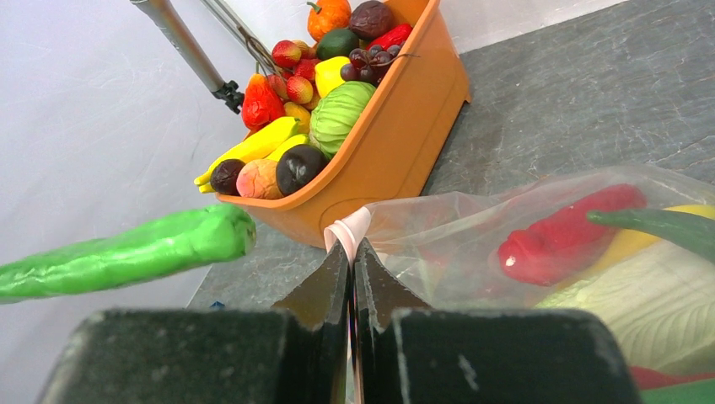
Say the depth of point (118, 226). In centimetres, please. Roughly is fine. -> Close to 72 centimetres.
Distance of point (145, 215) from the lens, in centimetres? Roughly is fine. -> Its depth is about 75 centimetres.
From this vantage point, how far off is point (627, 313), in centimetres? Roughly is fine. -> The depth is 27 centimetres.
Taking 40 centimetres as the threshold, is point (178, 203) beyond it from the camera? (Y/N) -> Y
